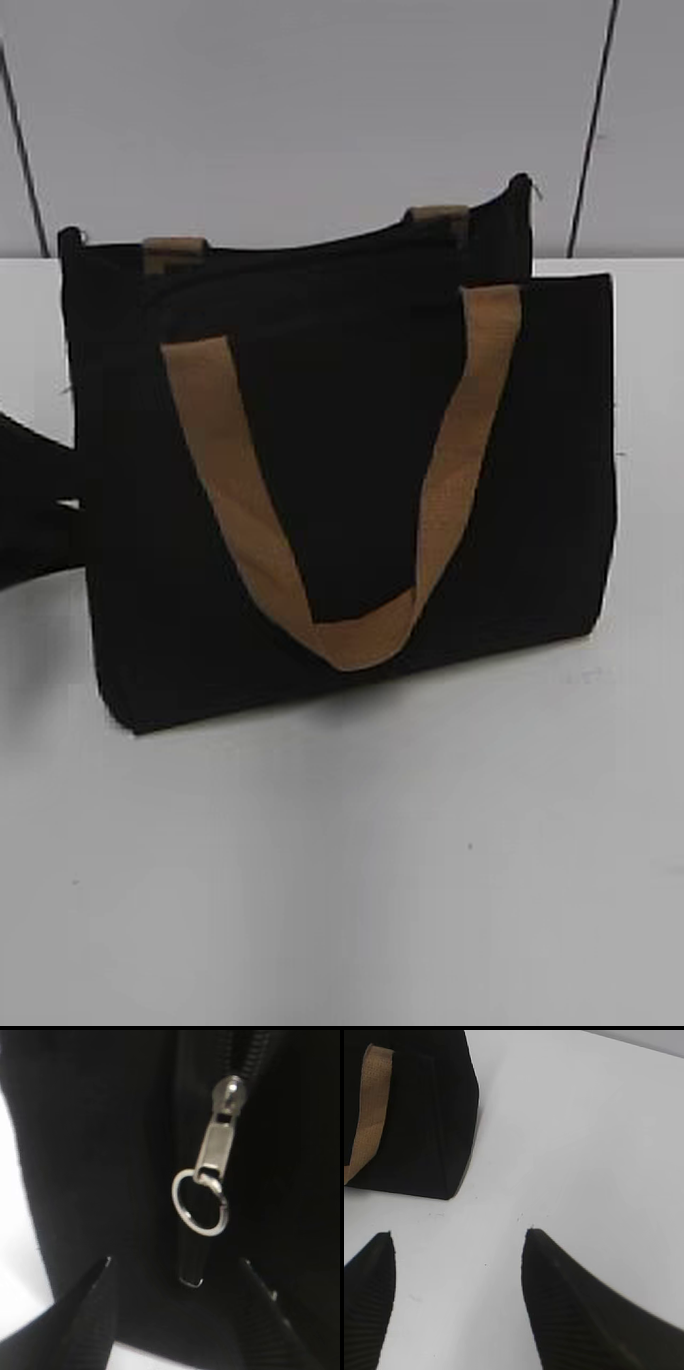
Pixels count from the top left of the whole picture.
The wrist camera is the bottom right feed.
Q: From the fingertips, how would one move along the gripper's axes to arrive at the bag seen at (376, 1108)? [meters] A rough figure will do. Format: JSON Count right and down and forward as positive.
A: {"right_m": -0.07, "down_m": 0.00, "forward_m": 0.24}
